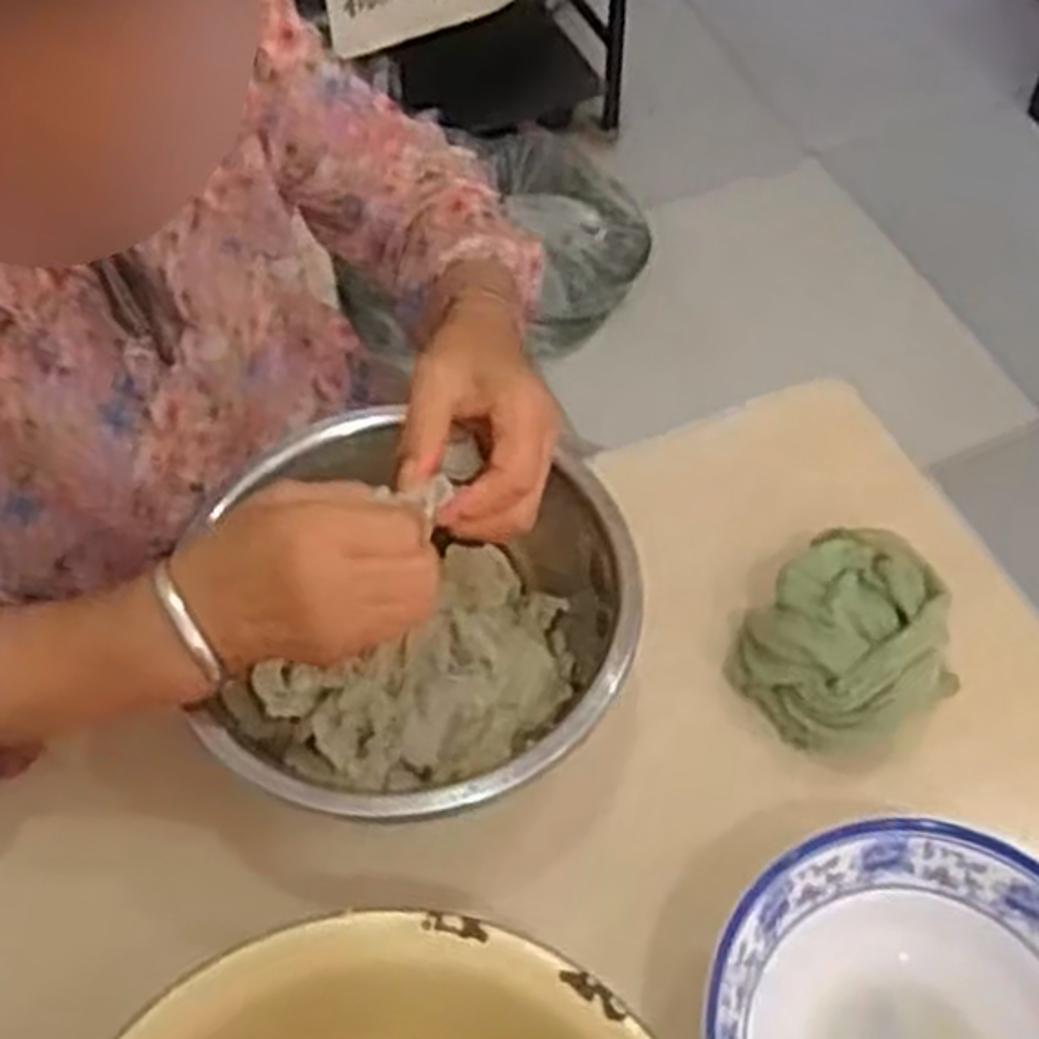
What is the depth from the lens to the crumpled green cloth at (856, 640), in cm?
72.5
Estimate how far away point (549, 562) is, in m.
0.641
